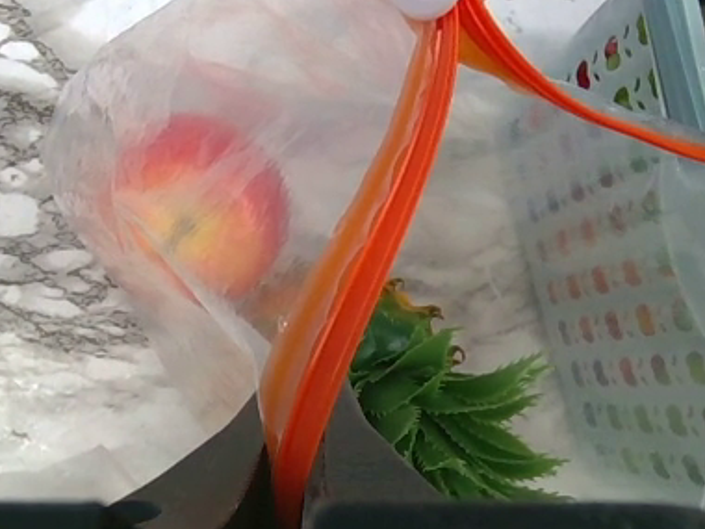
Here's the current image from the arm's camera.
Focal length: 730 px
**Question:** The surface at x=602, y=67 nearer to the lens than the surface at x=574, y=422? Format: JSON
**Answer:** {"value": true}

**Question:** I want to know how far the surface at x=158, y=23 is from the camera. Use cm. Format: JSON
**Answer:** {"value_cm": 36.7}

**Question:** I want to know how far the surface at x=158, y=23 is from the surface at x=635, y=210. Use cm. Format: JSON
**Answer:** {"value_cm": 24.6}

